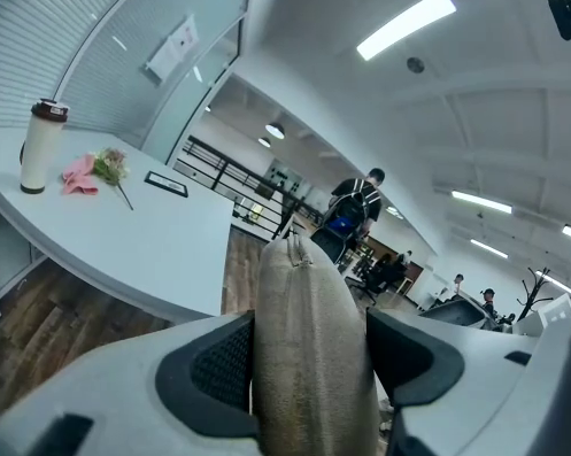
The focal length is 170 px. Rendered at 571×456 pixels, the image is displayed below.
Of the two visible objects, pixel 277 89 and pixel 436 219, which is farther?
pixel 436 219

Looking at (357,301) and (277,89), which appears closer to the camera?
(277,89)

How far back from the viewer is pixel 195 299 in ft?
1.02

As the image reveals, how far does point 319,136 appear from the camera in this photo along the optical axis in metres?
2.78

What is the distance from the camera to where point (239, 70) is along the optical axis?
2.12m

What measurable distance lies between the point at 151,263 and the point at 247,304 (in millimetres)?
1286

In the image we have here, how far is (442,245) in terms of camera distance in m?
4.88

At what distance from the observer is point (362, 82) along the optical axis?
2.54 metres

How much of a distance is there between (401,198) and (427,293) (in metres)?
3.61

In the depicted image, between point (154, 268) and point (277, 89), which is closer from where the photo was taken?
point (154, 268)

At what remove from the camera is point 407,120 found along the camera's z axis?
2.75 m

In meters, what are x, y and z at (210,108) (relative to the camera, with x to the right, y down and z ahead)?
(-2.100, -3.206, 4.055)

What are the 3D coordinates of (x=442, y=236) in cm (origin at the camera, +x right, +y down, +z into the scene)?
(554.3, 31.0, 472.2)

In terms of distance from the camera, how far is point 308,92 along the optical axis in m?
2.47

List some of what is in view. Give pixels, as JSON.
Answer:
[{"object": "case", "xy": [308, 380]}]

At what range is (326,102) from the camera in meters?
2.60

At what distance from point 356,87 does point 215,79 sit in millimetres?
2478

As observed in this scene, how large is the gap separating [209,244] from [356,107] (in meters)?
3.57
